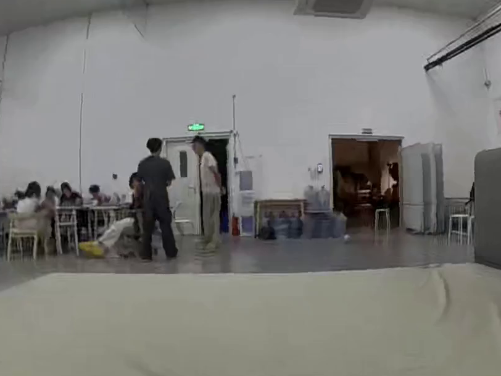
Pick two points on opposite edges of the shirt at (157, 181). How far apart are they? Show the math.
Actual size ≈ 67.9 cm
Endpoints: (151, 155), (163, 204)
Size in pixels = √((163 - 151)² + (204 - 155)²) = 50 px
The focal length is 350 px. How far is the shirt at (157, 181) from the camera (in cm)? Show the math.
Depth = focal length · actual size / size in pixels = 350 · 67.9 / 50 = 475.3 cm
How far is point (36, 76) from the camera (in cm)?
670.7
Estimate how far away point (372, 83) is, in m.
7.115
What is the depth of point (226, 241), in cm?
656.8
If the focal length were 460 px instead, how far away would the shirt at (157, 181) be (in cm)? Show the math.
Depth = focal length · actual size / size in pixels = 460 · 67.9 / 50 = 624.7 cm
